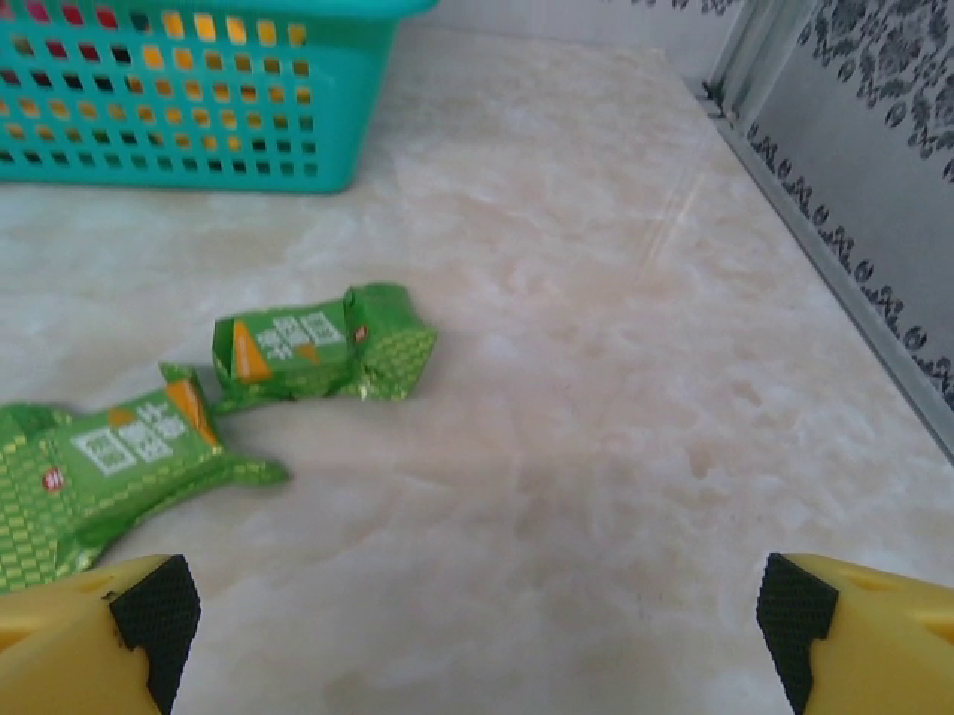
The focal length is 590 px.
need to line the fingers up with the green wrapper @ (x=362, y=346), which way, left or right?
The green wrapper @ (x=362, y=346)? left.
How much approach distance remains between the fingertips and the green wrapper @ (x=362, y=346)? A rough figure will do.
About 13 cm, forward only.
